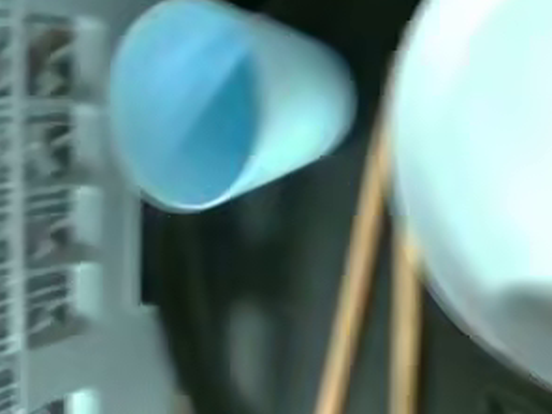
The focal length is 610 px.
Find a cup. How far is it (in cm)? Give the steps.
Pixel: (232, 90)
Edges: (113, 138), (322, 44)
Span in pixels = sqrt((322 - 113)^2 + (138 - 44)^2) = 229 px
Physical span ≈ 9.6 cm
Distance from the camera = focal length * physical span / span in pixels = 610 * 9.6 / 229 = 25.6 cm
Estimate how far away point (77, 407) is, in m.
0.322
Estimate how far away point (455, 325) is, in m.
0.254
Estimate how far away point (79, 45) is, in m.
0.283
